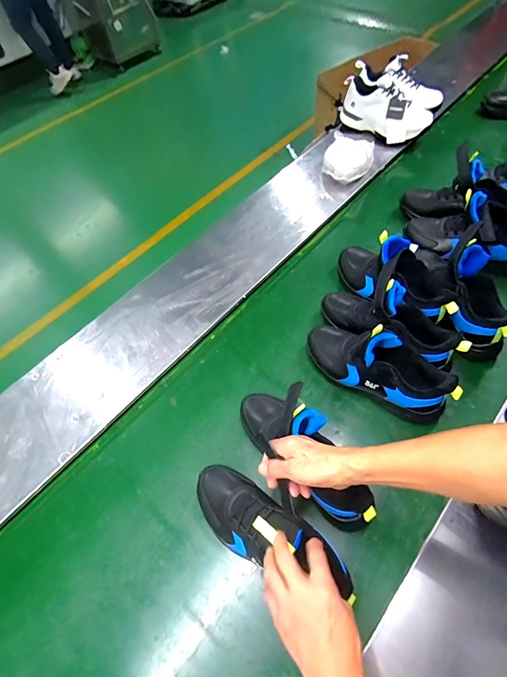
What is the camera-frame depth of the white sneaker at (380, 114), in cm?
116.1
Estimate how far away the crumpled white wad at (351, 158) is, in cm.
106.9
